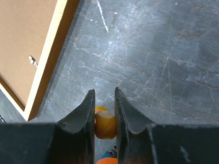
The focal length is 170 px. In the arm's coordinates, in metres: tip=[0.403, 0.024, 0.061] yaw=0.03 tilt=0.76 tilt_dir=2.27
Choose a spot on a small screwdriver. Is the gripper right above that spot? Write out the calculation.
Small screwdriver: at (105, 123)
Going straight down, the gripper lands at: (132, 74)
Error right in the image ≈ 0.017 m (as if seen from straight overhead; perspective puts the point's pixel left of the landing spot)
Error up in the image ≈ -0.009 m
Image right, in the arm's axes = (cos(yaw), sin(yaw)) = (cos(0.03), sin(0.03)) = (1.000, 0.030)
Image up, in the arm's axes = (-sin(yaw), cos(yaw)) = (-0.030, 1.000)
Move = error right × image right + error up × image up = 0.017 × (1.000, 0.030) + (-0.009) × (-0.030, 1.000) = (0.017, -0.008) m
New position = tip + move = (0.403, 0.024) + (0.017, -0.008) = (0.420, 0.016) m
Length of the move = √(0.017² + (-0.008)²) = 0.019 m
Lined up (within 0.02 m)? 0.019 < 0.02, so yes
